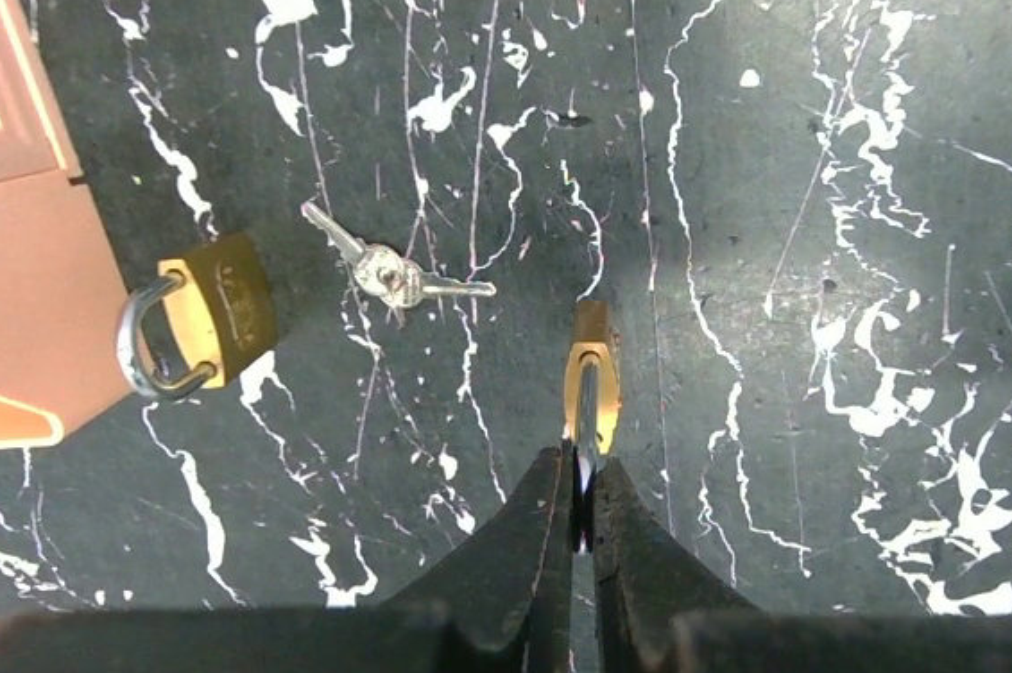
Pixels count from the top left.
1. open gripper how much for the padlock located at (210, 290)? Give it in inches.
1.4 in
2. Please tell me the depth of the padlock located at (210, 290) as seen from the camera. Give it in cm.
20.4 cm
